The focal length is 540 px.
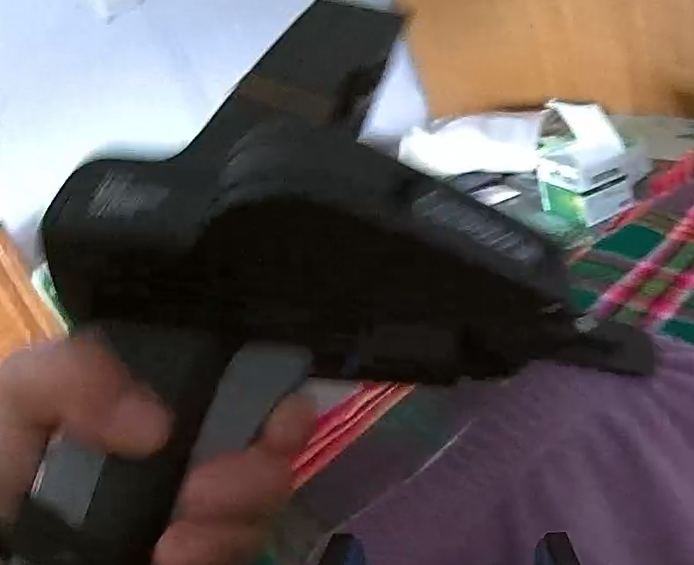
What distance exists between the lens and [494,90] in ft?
3.955

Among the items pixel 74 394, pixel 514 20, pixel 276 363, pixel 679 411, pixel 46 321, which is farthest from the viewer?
pixel 514 20

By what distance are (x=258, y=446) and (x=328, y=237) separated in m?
0.053

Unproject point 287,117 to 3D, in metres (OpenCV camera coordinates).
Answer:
(-0.015, -0.040, 0.126)

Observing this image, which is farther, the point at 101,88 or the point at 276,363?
the point at 101,88

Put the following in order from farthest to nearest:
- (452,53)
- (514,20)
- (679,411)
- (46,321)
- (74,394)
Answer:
1. (452,53)
2. (514,20)
3. (46,321)
4. (679,411)
5. (74,394)

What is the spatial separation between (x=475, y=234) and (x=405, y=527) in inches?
3.76

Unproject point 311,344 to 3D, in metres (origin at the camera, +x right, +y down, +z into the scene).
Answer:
(-0.009, 0.015, 0.132)

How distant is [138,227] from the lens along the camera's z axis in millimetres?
102

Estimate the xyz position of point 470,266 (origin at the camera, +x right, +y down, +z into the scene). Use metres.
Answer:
(0.026, -0.004, 0.112)

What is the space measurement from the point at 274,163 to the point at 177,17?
1186 mm

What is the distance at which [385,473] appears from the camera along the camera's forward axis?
8.26 inches

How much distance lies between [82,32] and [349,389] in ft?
3.551

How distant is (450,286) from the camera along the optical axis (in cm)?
11.7

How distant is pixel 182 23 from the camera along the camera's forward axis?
107.1 cm

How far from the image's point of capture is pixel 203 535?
0.109 m

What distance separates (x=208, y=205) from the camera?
0.105m

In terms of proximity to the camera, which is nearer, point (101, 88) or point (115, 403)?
point (115, 403)

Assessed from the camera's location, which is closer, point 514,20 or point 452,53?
point 514,20

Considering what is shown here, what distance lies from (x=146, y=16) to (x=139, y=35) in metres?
0.047

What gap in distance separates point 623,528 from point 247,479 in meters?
0.104

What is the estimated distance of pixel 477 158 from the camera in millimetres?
816

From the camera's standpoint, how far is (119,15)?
99.5 centimetres
